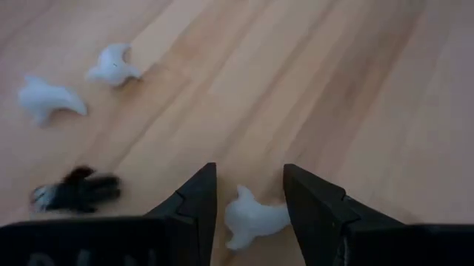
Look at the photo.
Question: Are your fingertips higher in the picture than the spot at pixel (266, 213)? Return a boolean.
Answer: true

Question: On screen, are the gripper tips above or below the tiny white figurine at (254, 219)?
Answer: above

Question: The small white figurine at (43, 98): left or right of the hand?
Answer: left

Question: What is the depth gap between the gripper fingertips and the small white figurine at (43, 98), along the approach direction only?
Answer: approx. 2.3 cm

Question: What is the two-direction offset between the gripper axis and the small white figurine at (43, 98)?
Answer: left 10.9 cm, up 3.2 cm

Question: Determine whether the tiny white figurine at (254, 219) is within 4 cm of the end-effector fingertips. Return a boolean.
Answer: true

